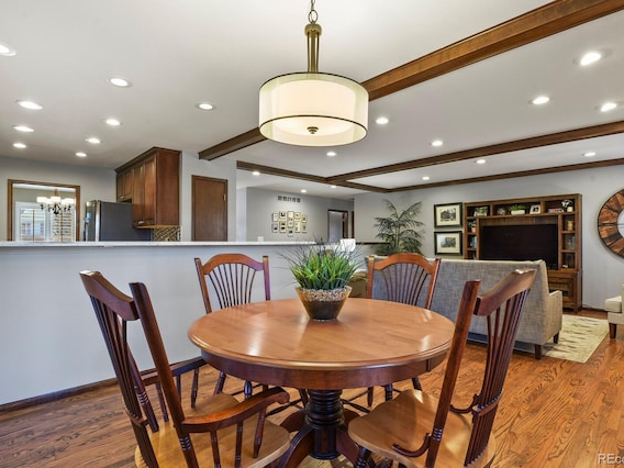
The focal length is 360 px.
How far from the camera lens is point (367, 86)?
2.79 metres

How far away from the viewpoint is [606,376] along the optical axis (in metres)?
2.88

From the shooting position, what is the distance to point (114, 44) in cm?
226

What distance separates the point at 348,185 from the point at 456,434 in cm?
661

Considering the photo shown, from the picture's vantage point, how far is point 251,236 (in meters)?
8.74

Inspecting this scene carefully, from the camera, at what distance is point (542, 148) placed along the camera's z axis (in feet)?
15.8

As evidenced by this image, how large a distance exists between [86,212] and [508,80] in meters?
5.93

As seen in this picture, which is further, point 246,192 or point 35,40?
point 246,192

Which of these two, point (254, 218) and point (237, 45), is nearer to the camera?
point (237, 45)

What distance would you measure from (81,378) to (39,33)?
228 centimetres

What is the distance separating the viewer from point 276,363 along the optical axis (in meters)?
1.03

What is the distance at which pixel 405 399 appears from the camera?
144 centimetres

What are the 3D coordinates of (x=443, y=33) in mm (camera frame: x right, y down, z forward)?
(787, -1201, 2131)

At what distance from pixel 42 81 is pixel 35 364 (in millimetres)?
2094

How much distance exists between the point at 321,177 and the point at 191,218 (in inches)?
115

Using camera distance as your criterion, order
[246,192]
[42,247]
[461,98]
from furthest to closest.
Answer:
[246,192]
[461,98]
[42,247]

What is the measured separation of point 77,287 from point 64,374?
23.9 inches

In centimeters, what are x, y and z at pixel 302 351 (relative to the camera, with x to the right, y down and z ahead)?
(-3, 36, 111)

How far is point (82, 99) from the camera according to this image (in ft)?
10.3

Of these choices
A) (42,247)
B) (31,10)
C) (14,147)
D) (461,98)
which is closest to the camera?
(31,10)

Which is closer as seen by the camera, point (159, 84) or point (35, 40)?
point (35, 40)

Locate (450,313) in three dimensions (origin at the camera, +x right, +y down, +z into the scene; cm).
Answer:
(143, 82, 366)

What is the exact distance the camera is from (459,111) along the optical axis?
3.42 meters
